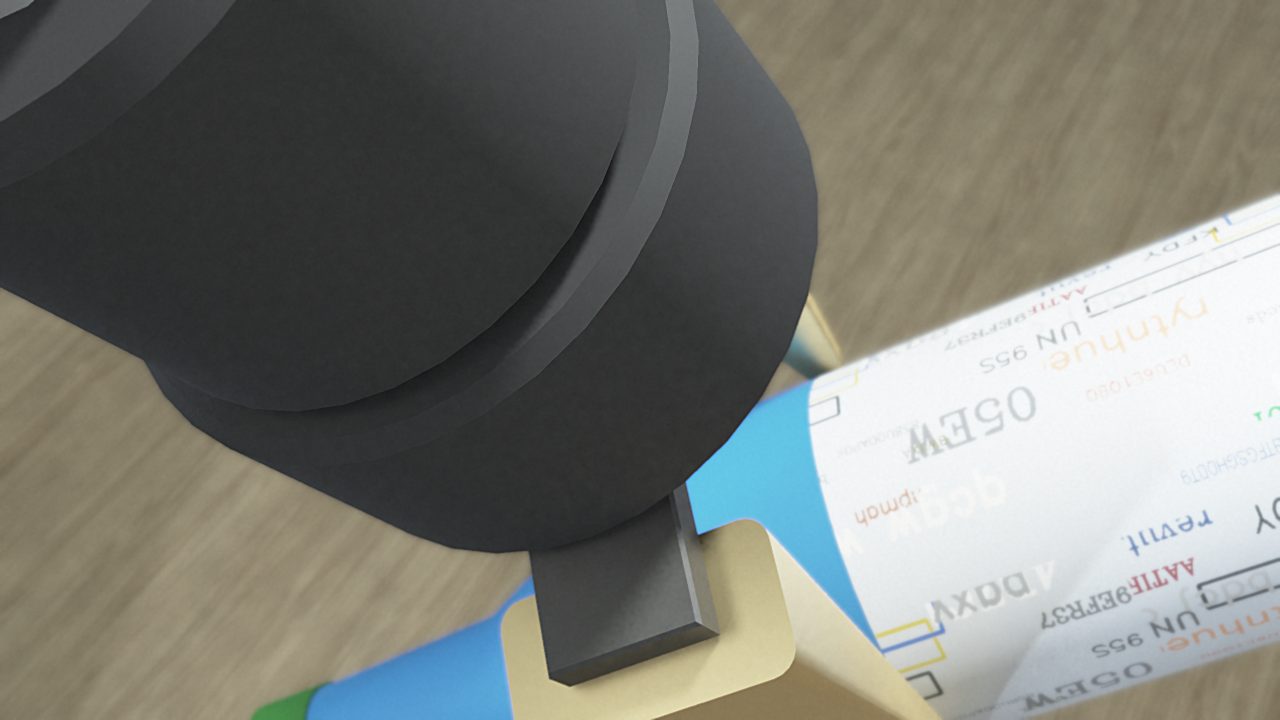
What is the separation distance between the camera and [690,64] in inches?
6.00

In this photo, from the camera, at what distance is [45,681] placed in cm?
164.3

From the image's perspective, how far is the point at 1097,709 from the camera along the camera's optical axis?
5.152ft

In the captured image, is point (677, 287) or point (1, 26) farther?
point (677, 287)

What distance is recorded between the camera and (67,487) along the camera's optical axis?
1827 mm

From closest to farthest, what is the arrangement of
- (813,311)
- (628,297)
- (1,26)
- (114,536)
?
1. (1,26)
2. (628,297)
3. (813,311)
4. (114,536)

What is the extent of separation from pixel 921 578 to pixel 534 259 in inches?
5.85

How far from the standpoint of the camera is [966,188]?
2.134m

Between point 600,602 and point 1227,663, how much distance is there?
1.576 metres

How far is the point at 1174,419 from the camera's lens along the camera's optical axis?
258 mm

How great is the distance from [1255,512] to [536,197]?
6.47 inches

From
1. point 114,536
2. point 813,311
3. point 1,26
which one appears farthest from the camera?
point 114,536

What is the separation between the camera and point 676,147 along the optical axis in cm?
14.9

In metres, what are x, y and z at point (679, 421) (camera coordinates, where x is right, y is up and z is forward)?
(0.004, -0.007, 0.167)

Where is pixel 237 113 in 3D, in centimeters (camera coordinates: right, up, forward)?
(-3.0, 1.8, 11.4)

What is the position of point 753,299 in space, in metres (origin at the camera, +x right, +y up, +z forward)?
(0.012, 0.007, 0.166)

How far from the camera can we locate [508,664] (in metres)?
0.187

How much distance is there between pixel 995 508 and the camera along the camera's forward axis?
267 millimetres

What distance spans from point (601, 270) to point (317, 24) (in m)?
0.042

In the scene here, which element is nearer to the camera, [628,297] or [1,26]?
[1,26]

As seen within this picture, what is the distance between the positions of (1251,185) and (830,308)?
63.0cm

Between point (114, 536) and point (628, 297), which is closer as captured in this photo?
point (628, 297)

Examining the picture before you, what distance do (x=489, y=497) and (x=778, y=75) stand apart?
222.1cm
